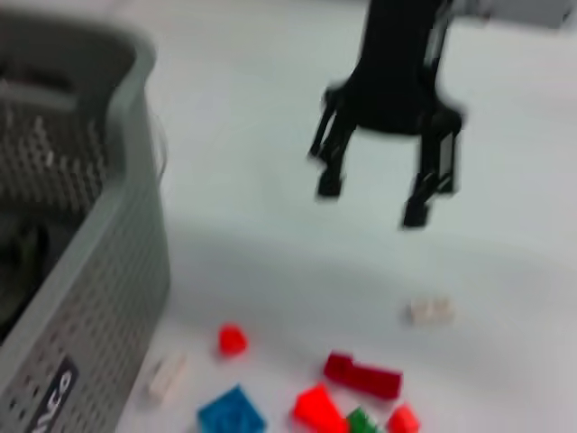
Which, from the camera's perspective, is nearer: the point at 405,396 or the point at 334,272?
the point at 405,396

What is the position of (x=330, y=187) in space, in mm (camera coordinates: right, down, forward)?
(32, -22, 363)

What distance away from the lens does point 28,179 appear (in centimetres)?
40.5

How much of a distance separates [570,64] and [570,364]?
43.9 cm

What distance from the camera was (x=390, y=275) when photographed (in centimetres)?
43.3

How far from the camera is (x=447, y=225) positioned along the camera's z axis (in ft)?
1.56

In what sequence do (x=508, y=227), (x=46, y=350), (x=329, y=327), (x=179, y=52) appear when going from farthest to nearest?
(x=179, y=52) > (x=508, y=227) > (x=329, y=327) > (x=46, y=350)

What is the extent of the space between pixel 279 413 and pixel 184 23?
53.3 centimetres

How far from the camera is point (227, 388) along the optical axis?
14.17 inches

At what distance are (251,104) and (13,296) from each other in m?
0.32

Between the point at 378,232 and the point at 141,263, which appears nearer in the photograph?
the point at 141,263

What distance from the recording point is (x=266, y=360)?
1.230ft

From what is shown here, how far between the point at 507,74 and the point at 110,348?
1.839ft

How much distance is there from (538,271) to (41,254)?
14.85 inches

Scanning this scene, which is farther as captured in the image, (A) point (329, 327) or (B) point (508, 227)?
(B) point (508, 227)

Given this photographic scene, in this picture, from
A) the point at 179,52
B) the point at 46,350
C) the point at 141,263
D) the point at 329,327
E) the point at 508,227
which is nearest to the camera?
the point at 46,350

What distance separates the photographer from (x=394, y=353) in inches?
15.11

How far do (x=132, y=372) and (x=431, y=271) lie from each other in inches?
9.38

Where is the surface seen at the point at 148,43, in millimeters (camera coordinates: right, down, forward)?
(-70, -92, 289)

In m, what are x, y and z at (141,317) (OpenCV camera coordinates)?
(-0.086, 0.059, 0.337)

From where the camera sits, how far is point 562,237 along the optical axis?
470mm

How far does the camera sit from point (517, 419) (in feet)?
1.17

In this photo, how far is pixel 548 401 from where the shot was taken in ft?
1.20
